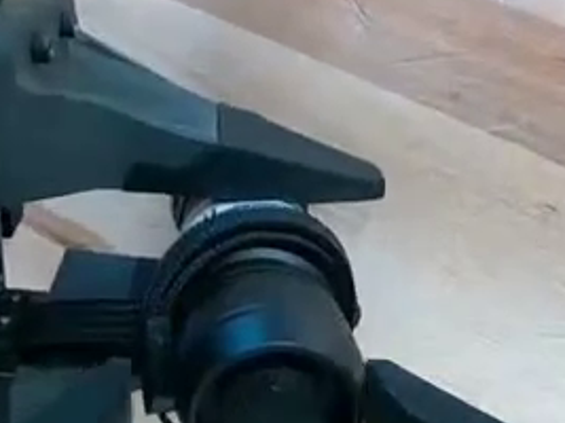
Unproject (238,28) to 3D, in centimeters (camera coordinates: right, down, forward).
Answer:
(-1.3, -5.0, 19.5)

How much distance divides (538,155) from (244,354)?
0.113 m

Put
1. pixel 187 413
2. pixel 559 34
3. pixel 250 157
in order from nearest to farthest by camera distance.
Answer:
pixel 187 413, pixel 250 157, pixel 559 34

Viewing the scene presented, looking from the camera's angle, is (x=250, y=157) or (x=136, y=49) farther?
(x=136, y=49)

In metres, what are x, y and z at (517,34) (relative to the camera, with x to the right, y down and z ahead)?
(0.055, -0.041, 0.176)

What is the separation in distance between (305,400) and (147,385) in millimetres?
27

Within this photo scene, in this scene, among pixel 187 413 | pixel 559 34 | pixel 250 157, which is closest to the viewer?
pixel 187 413

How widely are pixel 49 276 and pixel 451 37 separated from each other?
0.145m

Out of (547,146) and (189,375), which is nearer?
(189,375)

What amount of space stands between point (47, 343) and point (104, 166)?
0.042 meters

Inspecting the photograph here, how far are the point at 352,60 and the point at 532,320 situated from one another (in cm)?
8.2

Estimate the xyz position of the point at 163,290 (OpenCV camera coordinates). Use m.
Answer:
(-0.020, 0.013, 0.114)

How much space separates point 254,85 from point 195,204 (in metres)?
0.074

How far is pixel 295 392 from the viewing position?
0.096 m

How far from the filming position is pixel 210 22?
19.7 centimetres

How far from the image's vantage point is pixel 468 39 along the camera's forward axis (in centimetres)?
17.9

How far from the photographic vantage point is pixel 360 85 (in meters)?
0.188

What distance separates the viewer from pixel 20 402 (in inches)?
4.98

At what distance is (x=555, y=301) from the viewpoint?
0.595ft

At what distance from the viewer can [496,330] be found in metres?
0.186

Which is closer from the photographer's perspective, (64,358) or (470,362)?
(64,358)

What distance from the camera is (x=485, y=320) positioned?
18.7cm

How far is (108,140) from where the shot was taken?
0.117 m
